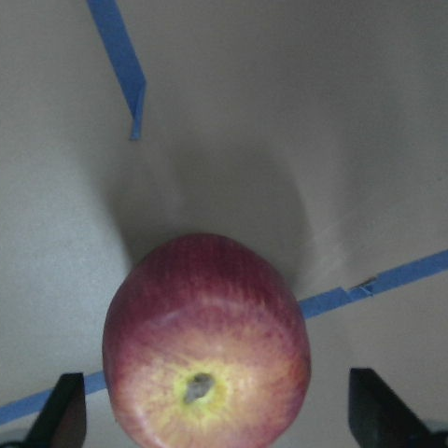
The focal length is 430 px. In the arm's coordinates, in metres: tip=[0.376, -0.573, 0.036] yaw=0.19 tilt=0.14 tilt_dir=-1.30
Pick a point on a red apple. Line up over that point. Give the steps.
Red apple: at (208, 355)
Where the gripper would land: (213, 380)
Gap right in the image ≈ -0.004 m
Gap up in the image ≈ 0.024 m
Image right, in the arm's axes = (cos(yaw), sin(yaw)) = (cos(0.19), sin(0.19)) = (0.982, 0.189)
Image up, in the arm's axes = (-sin(yaw), cos(yaw)) = (-0.189, 0.982)
Move = gap right × image right + gap up × image up = -0.004 × (0.982, 0.189) + 0.024 × (-0.189, 0.982) = (-0.008, 0.023) m
New position = tip + move = (0.376, -0.573) + (-0.008, 0.023) = (0.368, -0.550) m
Distance to move = √((-0.008)² + 0.023²) = 0.024 m
Lined up before moving (within 0.02 m)? 0.024 ≥ 0.02, so no
